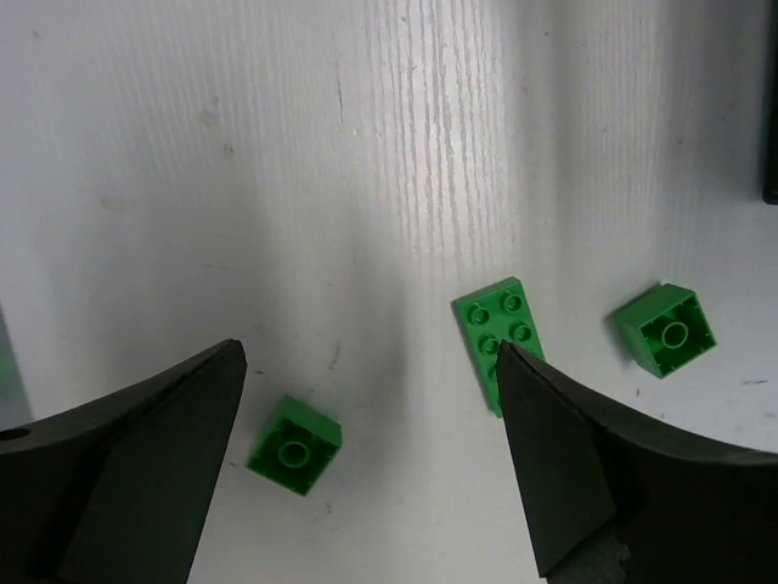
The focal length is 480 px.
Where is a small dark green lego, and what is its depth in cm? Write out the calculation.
Location: (300, 441)
Endpoints: (276, 481), (317, 412)
Size in pixels = √((317 - 276)² + (481 - 412)²) = 80 px
True size ≈ 3.5 cm
Depth = focal length × true size / size in pixels = 480 × 3.5 / 80 = 21.0 cm
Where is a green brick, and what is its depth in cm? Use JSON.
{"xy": [492, 315], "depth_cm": 22.2}
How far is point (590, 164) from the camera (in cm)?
21.8
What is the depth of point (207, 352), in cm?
13.2
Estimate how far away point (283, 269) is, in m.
0.214
